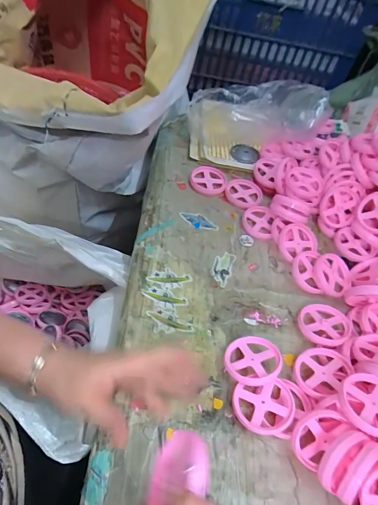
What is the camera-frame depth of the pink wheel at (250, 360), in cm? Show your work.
Edges: (223, 360), (283, 361)
Physical span parallel to the image plane ~ 7.0 cm
Span in the image = sqrt((283 - 223)**2 + (361 - 360)**2) = 60 px
Focal length ~ 310 px
Depth = focal length * physical span / span in the image = 310 * 7.0 / 60 = 36.2 cm
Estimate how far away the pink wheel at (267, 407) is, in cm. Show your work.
Edges: (231, 406), (295, 406)
Physical span parallel to the image plane ~ 7.0 cm
Span in the image = 295 - 231 = 64 px
Depth = focal length * physical span / span in the image = 310 * 7.0 / 64 = 33.9 cm
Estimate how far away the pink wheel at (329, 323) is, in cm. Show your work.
Edges: (298, 325), (353, 326)
Physical span parallel to the image plane ~ 7.2 cm
Span in the image = sqrt((353 - 298)**2 + (326 - 325)**2) = 55 px
Depth = focal length * physical span / span in the image = 310 * 7.2 / 55 = 40.6 cm
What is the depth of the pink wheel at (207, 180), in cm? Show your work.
Edges: (188, 180), (226, 180)
Physical span parallel to the image plane ~ 6.7 cm
Span in the image = 226 - 188 = 38 px
Depth = focal length * physical span / span in the image = 310 * 6.7 / 38 = 54.7 cm
